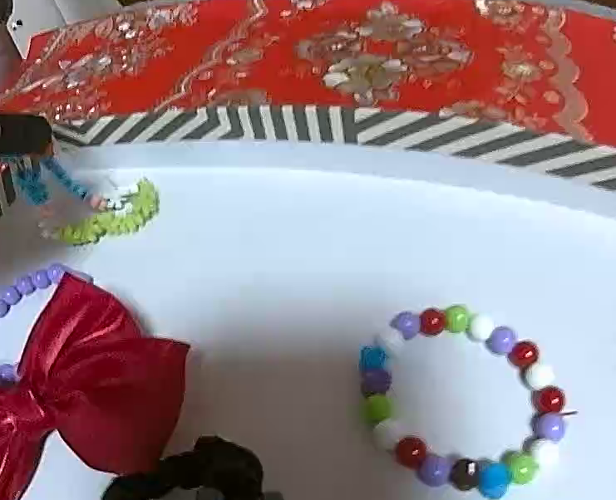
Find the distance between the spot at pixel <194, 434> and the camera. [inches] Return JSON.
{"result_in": 6.2}
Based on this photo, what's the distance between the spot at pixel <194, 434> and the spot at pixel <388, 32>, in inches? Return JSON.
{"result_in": 13.1}
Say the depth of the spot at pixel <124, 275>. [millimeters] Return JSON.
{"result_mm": 218}
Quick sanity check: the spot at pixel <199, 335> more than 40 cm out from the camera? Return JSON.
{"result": false}
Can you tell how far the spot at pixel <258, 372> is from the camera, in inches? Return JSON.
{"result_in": 6.8}
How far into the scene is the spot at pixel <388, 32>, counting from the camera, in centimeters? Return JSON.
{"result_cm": 37.0}
